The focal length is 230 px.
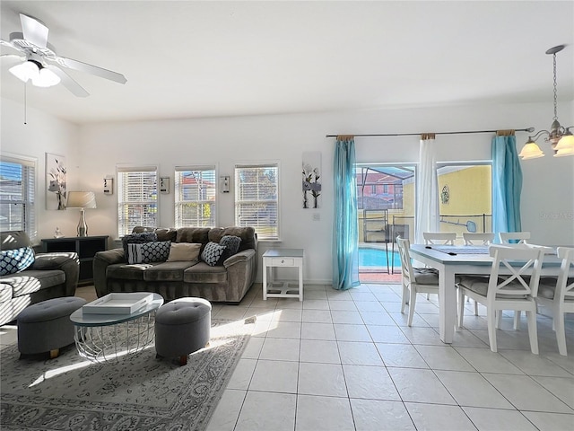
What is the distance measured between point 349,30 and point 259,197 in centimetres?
263

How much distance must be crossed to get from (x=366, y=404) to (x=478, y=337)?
5.34 ft

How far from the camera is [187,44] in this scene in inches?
90.4

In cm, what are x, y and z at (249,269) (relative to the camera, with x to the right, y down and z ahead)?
(-54, 79, 342)

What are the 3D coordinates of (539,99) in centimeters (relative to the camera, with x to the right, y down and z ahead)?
(377, -174, 351)

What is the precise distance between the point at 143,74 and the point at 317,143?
258 centimetres

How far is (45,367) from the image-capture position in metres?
1.91

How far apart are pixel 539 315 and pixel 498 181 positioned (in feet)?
6.25

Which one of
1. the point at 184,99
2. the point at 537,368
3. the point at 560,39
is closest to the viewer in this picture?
the point at 537,368

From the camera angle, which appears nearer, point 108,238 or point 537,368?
point 537,368

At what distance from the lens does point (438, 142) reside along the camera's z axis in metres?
3.83

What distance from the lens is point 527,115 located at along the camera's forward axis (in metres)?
3.65

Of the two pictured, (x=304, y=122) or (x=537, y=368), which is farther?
(x=304, y=122)

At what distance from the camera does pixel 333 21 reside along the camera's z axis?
2016 millimetres

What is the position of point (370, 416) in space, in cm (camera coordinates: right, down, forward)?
(51, 123, 144)

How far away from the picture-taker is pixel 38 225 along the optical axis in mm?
3789

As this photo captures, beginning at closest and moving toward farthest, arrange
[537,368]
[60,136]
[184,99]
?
1. [537,368]
2. [184,99]
3. [60,136]

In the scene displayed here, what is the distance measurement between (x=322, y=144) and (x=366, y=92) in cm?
100

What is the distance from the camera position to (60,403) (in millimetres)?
1536

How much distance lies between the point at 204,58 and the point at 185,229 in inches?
98.5

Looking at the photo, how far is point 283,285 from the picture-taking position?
12.7 feet

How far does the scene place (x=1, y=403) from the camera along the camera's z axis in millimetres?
1528

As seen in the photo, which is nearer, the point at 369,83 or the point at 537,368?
the point at 537,368
